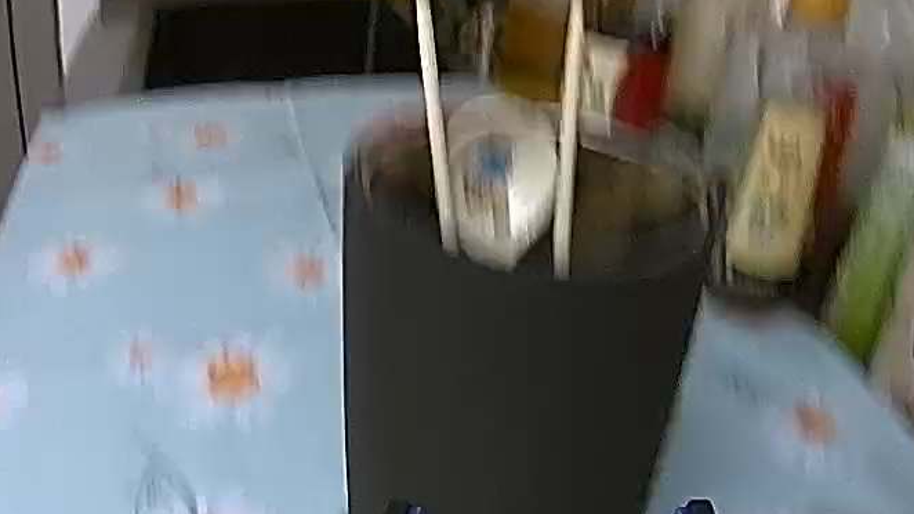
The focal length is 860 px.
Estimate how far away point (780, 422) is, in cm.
41.6
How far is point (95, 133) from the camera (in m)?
0.61
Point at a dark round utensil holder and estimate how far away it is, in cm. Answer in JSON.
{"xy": [507, 404], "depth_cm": 21.6}
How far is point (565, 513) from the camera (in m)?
0.24
